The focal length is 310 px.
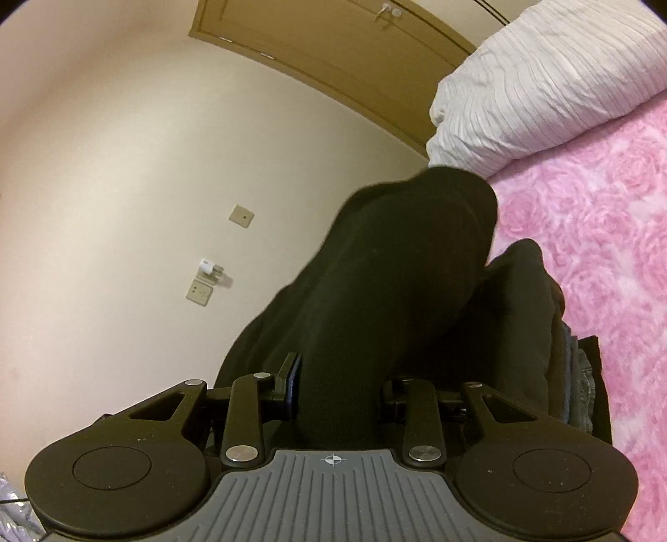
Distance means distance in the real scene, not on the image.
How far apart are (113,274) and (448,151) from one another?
1239 millimetres

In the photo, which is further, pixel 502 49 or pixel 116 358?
pixel 116 358

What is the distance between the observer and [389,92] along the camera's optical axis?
5.604 feet

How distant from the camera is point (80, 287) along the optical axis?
940 mm

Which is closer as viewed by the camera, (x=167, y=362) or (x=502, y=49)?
(x=502, y=49)

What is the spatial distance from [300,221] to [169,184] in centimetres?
65.1

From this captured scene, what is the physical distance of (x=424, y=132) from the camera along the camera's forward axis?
193.7 centimetres

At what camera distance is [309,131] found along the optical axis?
163.6 centimetres

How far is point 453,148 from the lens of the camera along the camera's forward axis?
599 mm

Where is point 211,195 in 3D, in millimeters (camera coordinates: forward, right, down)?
(1283, -557, -423)

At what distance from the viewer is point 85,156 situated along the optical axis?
103.1cm

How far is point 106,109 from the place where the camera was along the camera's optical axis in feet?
3.625

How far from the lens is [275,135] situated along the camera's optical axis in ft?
5.000

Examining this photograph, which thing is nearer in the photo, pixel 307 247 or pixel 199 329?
pixel 199 329

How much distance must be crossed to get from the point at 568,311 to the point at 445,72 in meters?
1.770

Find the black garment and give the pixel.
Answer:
(396,284)

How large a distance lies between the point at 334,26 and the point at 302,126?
687 millimetres

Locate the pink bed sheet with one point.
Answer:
(604,233)

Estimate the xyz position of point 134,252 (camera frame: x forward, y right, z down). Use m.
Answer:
(1.077, -0.818, -0.148)
